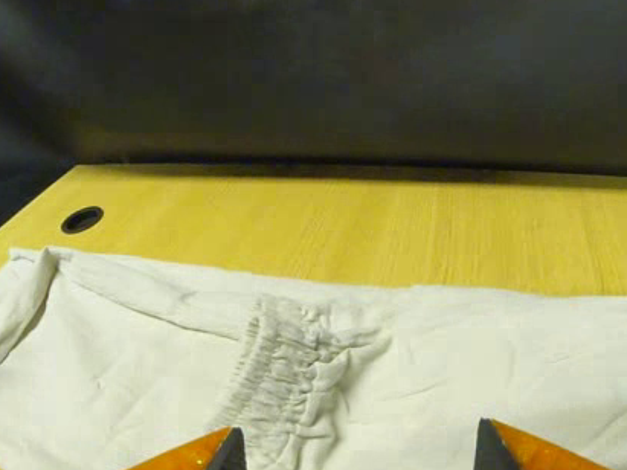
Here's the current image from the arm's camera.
further back: the surface at (438,145) or the gathered waist at (289,371): the surface at (438,145)
the surface at (589,138) depth: 43 cm
the trousers at (441,402) distance from viewpoint: 26 cm
real distance the trousers at (441,402) to the gathered waist at (289,371): 9 cm
depth reading for the surface at (482,211): 46 cm
straight-line distance the surface at (292,23) to the surface at (196,116): 18 cm
the surface at (196,116) vs the surface at (292,23) closest: the surface at (292,23)
direct distance the surface at (438,145)–the surface at (135,58): 36 cm
